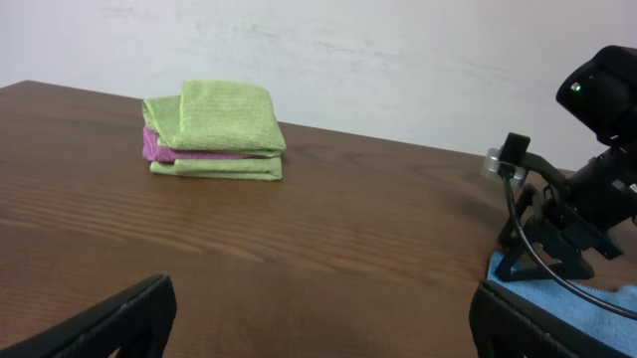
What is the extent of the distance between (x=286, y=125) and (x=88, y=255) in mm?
389

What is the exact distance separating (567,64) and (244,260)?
65.2 centimetres

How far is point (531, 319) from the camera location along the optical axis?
0.228ft

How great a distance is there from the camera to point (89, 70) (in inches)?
24.03

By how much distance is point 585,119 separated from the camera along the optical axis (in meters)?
0.296

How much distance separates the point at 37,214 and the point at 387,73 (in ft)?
1.798

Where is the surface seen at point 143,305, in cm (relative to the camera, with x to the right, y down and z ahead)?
(-4.4, 3.1, 8.0)

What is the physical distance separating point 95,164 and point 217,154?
16.1 cm

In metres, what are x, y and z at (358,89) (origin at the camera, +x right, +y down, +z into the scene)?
(0.072, -0.172, 0.613)

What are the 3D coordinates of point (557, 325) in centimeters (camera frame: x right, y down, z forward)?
(4.9, 3.0, 6.6)

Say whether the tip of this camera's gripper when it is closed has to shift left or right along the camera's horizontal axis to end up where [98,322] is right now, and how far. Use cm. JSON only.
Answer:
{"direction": "left", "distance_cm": 4.4}

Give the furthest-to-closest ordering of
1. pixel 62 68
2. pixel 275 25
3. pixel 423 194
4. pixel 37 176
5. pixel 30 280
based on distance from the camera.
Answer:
pixel 62 68
pixel 275 25
pixel 423 194
pixel 37 176
pixel 30 280

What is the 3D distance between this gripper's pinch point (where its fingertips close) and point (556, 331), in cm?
5.8

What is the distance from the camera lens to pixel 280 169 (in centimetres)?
44.4

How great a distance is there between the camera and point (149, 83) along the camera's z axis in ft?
2.036

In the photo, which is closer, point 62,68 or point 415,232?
point 415,232

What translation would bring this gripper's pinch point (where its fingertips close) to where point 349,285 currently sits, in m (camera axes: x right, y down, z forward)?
(0.029, 0.069, 0.218)

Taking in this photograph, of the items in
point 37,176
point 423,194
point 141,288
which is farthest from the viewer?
point 423,194

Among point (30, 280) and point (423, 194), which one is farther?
point (423, 194)

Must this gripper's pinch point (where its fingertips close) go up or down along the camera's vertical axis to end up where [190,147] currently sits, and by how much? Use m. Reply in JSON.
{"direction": "up", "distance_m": 0.073}

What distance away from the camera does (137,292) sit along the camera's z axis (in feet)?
0.258

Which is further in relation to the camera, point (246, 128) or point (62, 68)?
point (62, 68)

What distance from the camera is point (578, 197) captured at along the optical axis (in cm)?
30.6

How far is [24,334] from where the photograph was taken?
23.0cm

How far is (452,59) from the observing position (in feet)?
1.918

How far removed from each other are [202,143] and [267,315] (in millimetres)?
224

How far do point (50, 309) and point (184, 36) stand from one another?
0.494 meters
